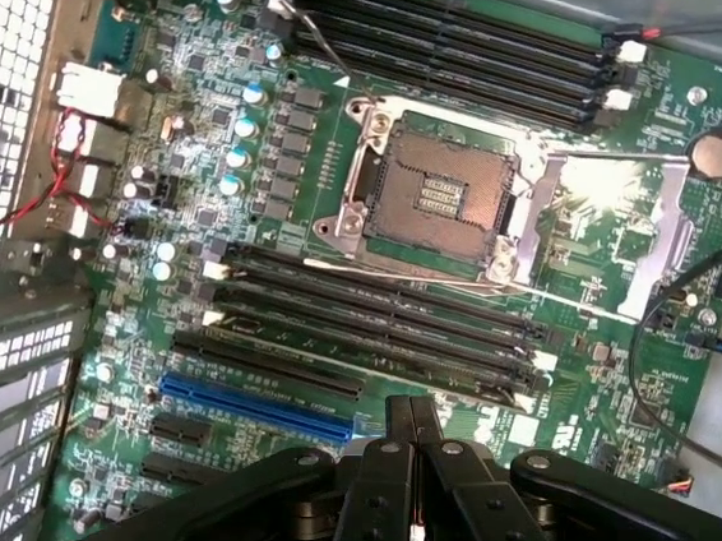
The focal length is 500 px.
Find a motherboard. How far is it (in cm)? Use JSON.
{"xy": [453, 220], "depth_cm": 22.7}
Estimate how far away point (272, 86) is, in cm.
22.6
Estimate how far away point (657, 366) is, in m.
0.231
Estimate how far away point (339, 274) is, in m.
0.227
